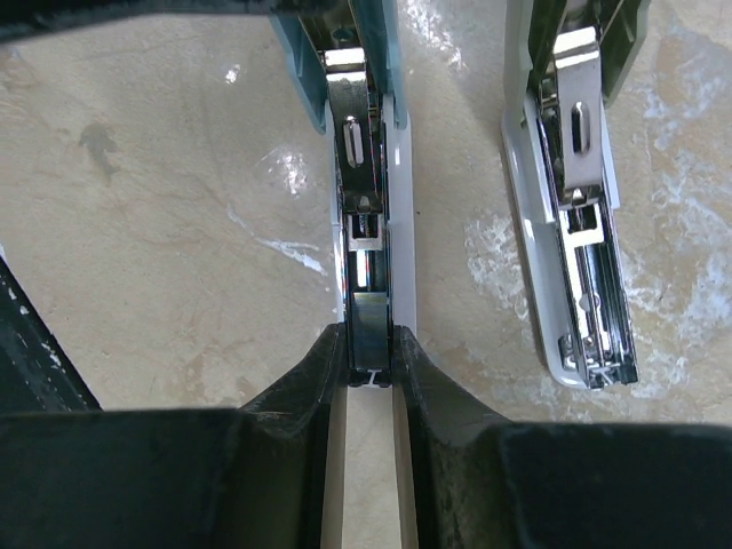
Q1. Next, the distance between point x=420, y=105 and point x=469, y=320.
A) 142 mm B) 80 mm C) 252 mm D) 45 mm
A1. B

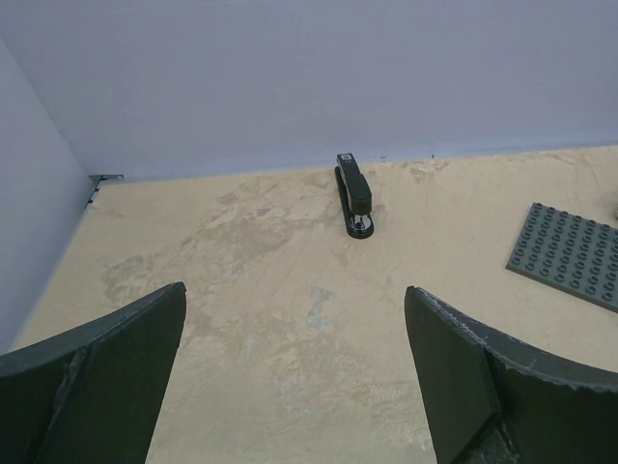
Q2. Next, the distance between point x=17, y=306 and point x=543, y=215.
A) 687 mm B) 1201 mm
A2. A

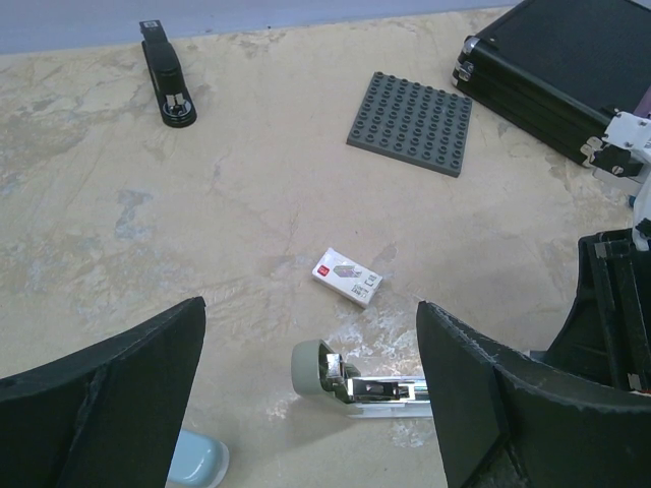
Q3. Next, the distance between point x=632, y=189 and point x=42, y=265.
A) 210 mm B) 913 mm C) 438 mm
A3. C

